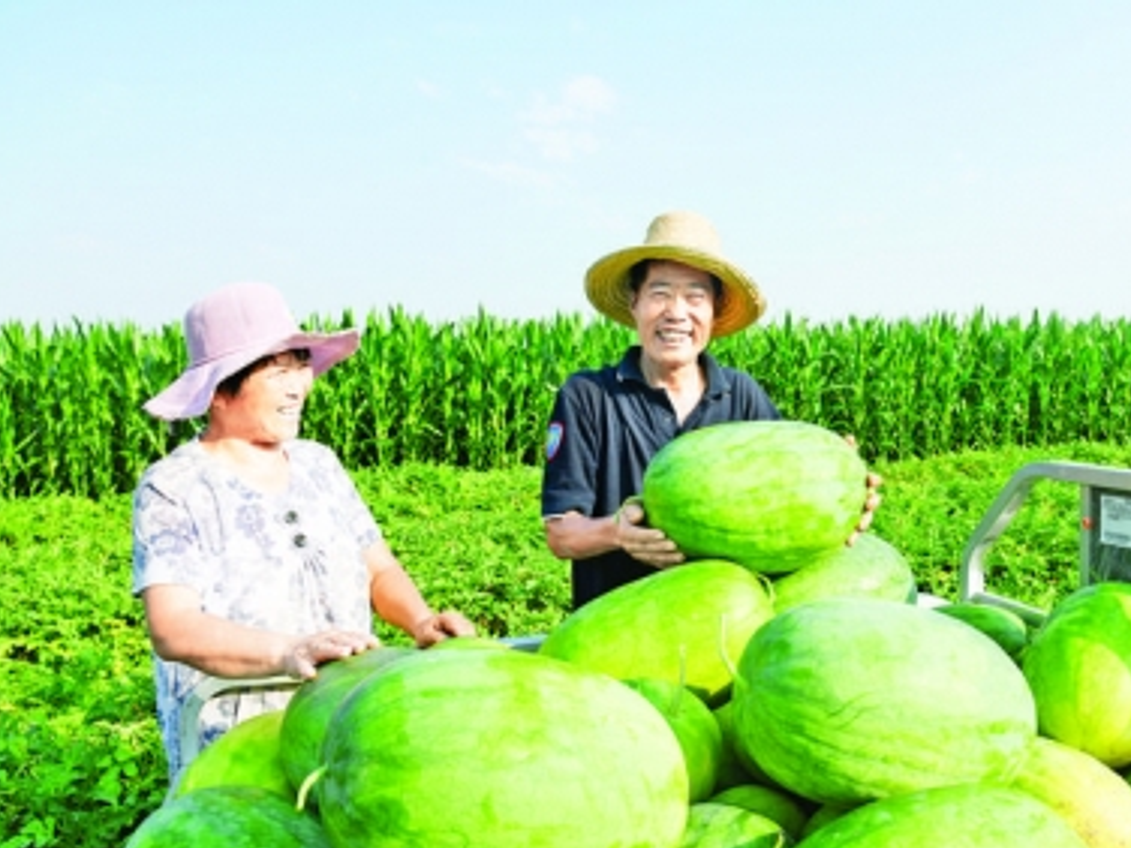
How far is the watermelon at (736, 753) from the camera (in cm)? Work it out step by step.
Opposite edges: (726, 701), (774, 788)
Physical size ≈ 16.9 cm
Size in pixels = √((774 - 726)² + (788 - 701)²) = 99 px
Focal length ≈ 1100 px
Depth = focal length · physical size / size in pixels = 1100 · 16.9 / 99 = 187.8 cm
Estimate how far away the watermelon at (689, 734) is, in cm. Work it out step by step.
Opposite edges: (641, 677), (708, 797)
Physical size ≈ 22.8 cm
Size in pixels = √((708 - 641)² + (797 - 677)²) = 137 px
Depth = focal length · physical size / size in pixels = 1100 · 22.8 / 137 = 183.1 cm
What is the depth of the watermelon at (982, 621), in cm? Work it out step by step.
Opposite edges: (934, 607), (1018, 659)
Physical size ≈ 21.8 cm
Size in pixels = √((1018 - 934)² + (659 - 607)²) = 99 px
Depth = focal length · physical size / size in pixels = 1100 · 21.8 / 99 = 242.2 cm
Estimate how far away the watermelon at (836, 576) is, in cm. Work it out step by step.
Opposite edges: (772, 584), (914, 575)
Physical size ≈ 30.6 cm
Size in pixels = √((914 - 772)² + (584 - 575)²) = 142 px
Depth = focal length · physical size / size in pixels = 1100 · 30.6 / 142 = 237.0 cm
